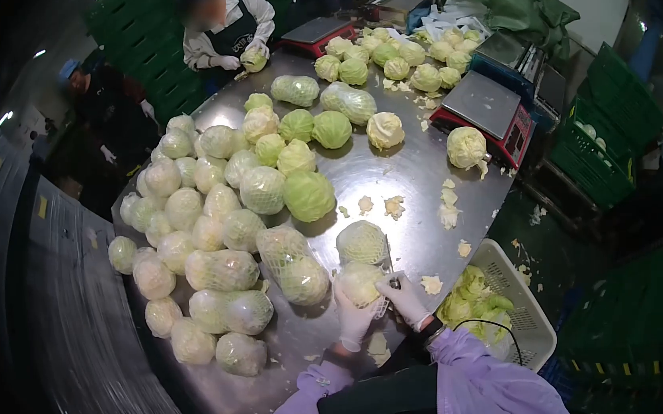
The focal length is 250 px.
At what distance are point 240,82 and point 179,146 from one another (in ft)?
1.79

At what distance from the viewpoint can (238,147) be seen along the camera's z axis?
2.414 ft

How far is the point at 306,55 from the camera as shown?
99.3cm

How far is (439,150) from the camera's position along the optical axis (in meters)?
0.69

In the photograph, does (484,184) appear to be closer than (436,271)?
No

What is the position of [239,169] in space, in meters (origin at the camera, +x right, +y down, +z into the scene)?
(-0.263, -0.107, 0.660)

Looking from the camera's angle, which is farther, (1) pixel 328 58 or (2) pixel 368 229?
(1) pixel 328 58

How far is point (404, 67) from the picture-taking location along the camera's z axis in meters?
0.80

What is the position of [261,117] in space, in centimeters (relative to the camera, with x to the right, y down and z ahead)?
(-23.0, -28.7, 73.1)

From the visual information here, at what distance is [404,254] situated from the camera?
59.0cm

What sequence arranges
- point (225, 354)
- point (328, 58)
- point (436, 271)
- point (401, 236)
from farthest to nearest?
1. point (328, 58)
2. point (401, 236)
3. point (436, 271)
4. point (225, 354)

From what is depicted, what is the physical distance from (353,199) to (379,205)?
0.07 metres

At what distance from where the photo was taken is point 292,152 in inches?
25.37

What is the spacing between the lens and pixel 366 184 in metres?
0.69

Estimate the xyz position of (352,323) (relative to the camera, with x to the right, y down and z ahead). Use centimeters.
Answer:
(3.8, 23.1, 44.4)

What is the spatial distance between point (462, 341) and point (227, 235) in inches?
22.40

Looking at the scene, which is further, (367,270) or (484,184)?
(484,184)

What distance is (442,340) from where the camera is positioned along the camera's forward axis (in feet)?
1.19

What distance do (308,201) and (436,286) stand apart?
369mm

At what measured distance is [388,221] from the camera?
628mm

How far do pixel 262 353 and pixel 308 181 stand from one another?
16.80 inches

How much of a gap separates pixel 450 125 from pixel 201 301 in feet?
2.92

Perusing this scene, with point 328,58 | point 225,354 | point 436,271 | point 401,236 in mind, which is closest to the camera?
point 225,354
